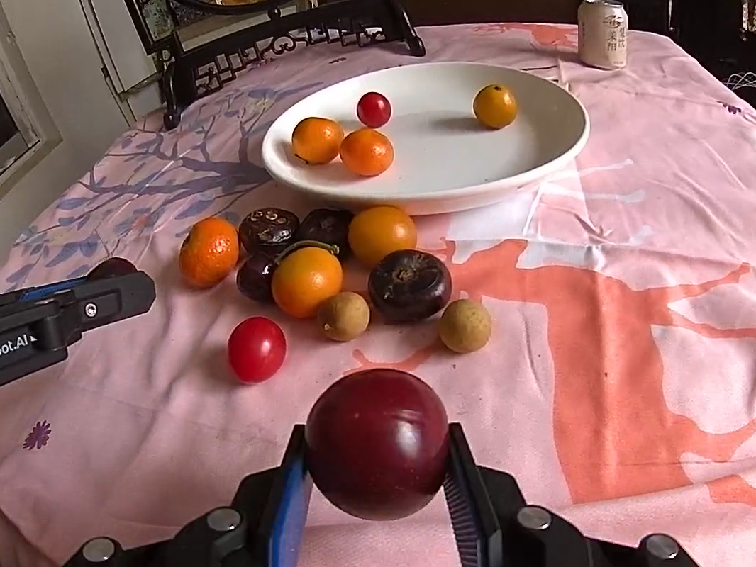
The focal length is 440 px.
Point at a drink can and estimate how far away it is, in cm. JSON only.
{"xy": [603, 33], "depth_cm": 38.1}
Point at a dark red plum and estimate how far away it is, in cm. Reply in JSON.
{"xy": [379, 442], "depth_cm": 9.8}
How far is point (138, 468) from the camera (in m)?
0.188
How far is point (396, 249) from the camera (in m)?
0.230
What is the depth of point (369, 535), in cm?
14.7
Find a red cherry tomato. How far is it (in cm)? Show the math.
Position in the image: (257, 348)
Opposite edges: (230, 366), (283, 331)
Size in pixels = √((283 - 230)² + (366 - 331)²) = 64 px
Real size ≈ 3.1 cm
Distance from the camera = focal length · real size / size in pixels = 440 · 3.1 / 64 = 21.3 cm
